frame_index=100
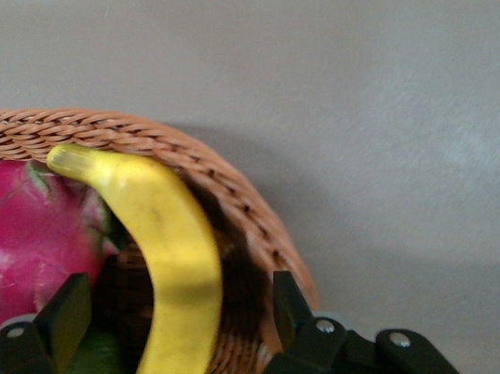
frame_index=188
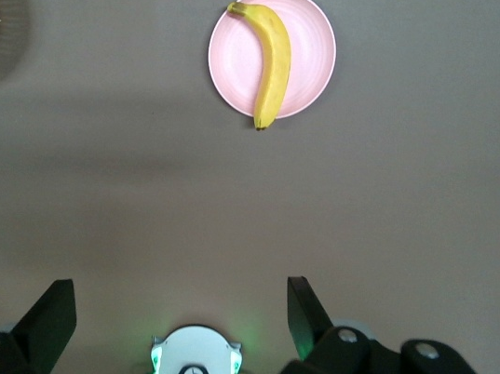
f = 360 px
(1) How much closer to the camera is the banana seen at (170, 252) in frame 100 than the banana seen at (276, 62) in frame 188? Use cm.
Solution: 36.7
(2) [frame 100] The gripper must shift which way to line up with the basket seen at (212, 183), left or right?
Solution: right
